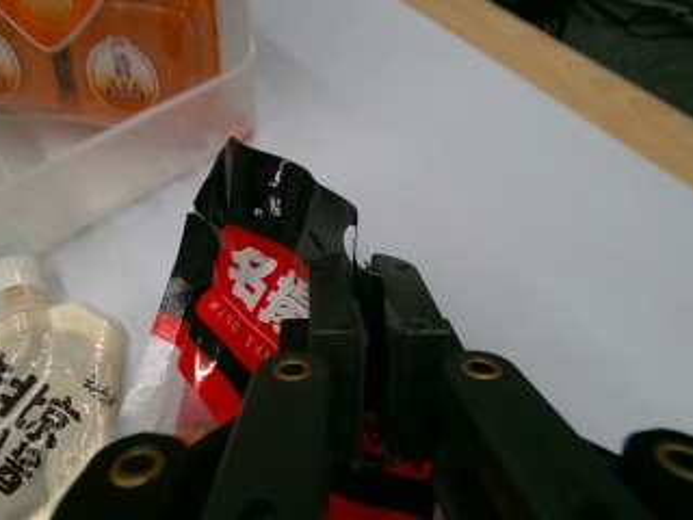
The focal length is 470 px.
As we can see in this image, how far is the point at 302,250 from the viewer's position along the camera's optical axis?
0.10 m

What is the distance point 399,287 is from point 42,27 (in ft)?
0.74

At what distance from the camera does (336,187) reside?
249mm

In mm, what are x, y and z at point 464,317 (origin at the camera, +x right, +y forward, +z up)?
(52, 212, -25)

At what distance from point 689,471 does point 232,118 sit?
0.23 meters

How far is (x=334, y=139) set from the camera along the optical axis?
267 millimetres

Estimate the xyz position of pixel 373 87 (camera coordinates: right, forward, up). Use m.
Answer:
(0.016, 0.291, 0.106)

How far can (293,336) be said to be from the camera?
0.09 m

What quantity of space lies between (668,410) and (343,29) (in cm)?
28.5

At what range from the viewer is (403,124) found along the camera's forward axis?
27.5 cm

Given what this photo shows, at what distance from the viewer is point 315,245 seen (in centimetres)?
10.5

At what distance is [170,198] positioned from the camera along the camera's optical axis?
244mm

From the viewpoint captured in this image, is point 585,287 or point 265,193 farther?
point 585,287

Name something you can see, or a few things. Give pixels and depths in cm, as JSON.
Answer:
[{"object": "cream spouted sauce pouch", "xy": [1, 399], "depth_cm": 17.8}, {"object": "packet", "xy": [241, 293], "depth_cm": 10.6}]

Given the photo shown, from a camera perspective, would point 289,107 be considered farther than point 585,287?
Yes

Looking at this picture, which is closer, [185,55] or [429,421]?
[429,421]

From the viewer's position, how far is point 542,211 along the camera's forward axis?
24.3 cm
